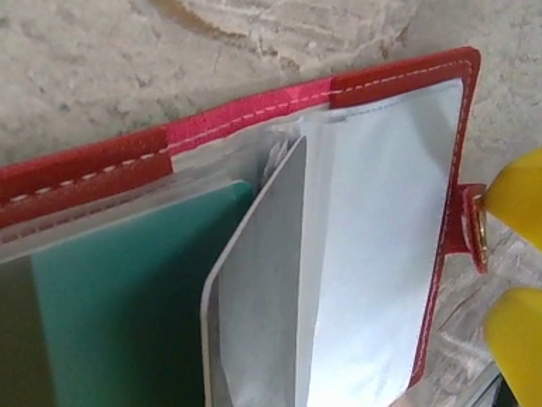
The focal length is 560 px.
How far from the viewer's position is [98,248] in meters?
0.069

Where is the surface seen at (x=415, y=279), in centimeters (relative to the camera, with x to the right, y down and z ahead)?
(4.1, 2.2, 16.2)

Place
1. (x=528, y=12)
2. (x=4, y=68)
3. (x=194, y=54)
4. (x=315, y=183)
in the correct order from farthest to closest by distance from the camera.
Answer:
(x=528, y=12) > (x=315, y=183) > (x=194, y=54) > (x=4, y=68)

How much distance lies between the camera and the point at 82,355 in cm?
7.0

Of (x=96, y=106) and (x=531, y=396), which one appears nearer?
(x=96, y=106)

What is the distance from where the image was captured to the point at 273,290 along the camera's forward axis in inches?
3.93

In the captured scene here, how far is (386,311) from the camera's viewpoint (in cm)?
15.4

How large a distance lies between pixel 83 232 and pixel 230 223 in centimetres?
2.6

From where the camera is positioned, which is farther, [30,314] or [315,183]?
[315,183]

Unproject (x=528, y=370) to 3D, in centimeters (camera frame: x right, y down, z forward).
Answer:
(5.3, 3.5, 11.6)

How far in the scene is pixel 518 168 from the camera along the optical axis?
0.493ft

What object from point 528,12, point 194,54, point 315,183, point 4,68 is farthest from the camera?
point 528,12

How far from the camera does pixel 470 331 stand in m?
0.239

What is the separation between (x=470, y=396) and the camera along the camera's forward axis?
277 millimetres

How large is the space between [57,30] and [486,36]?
12.9 cm

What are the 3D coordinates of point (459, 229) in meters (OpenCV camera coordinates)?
(0.054, 0.008, 0.165)

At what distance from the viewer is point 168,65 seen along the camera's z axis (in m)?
0.079

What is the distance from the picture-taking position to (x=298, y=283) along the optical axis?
114mm

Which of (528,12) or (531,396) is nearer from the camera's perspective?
(531,396)

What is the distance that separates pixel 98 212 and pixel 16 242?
0.012 meters

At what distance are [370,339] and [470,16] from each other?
8.8 cm

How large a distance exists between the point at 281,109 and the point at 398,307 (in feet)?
0.278
